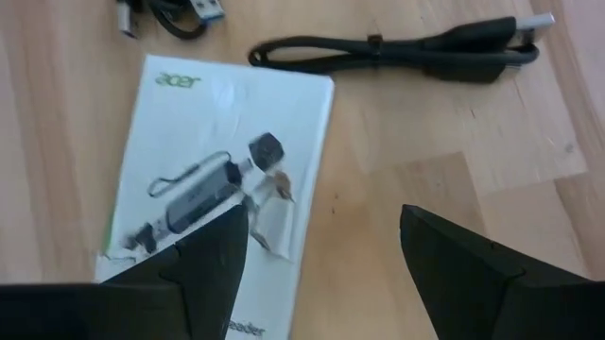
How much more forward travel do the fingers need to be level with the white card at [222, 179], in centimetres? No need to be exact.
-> 2 cm
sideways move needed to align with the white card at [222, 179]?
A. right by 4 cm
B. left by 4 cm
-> B. left by 4 cm
